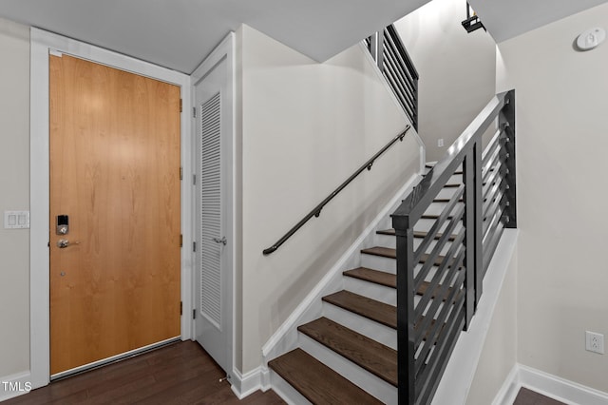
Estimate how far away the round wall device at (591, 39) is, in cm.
172.6
